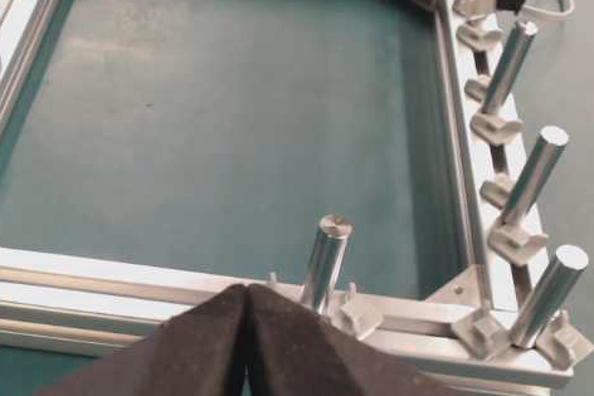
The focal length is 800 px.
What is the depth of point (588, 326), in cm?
38.2
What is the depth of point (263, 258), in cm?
39.0
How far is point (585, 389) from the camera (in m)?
0.358
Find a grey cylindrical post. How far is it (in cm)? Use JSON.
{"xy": [568, 264], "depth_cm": 29.2}
